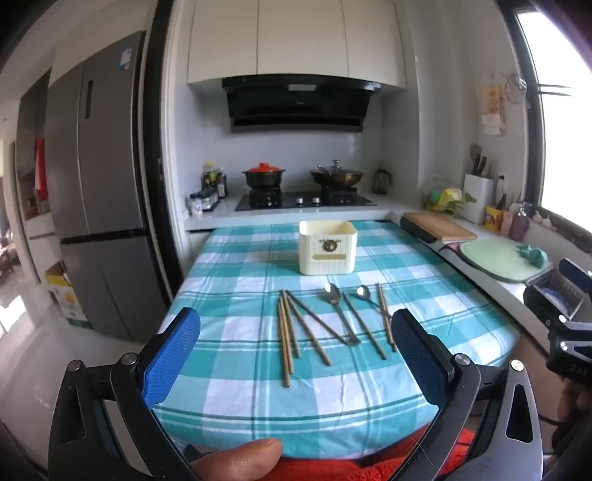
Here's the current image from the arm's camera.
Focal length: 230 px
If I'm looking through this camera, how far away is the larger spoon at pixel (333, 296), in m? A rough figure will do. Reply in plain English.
In this image, the depth of the larger spoon at pixel (333, 296) is roughly 0.54 m.

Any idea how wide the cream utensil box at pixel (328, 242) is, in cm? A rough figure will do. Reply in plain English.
The cream utensil box at pixel (328, 242) is approximately 16 cm in width.

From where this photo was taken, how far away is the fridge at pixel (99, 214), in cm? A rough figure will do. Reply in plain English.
The estimated depth of the fridge at pixel (99, 214) from the camera is 87 cm.

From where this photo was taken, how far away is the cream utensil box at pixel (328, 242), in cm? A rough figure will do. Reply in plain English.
The range from the camera to the cream utensil box at pixel (328, 242) is 62 cm.

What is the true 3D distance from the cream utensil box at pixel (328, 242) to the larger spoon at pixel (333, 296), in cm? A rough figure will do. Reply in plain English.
A string stretched from the cream utensil box at pixel (328, 242) to the larger spoon at pixel (333, 296) would measure 15 cm.

